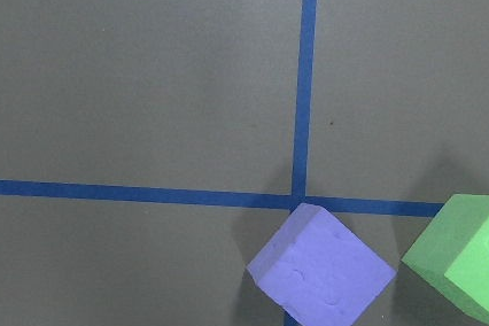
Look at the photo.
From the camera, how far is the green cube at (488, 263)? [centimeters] 31.1 cm
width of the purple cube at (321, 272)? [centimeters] 7.3 cm
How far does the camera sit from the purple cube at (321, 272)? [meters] 0.309 m
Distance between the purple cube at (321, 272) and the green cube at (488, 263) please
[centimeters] 9.9 cm
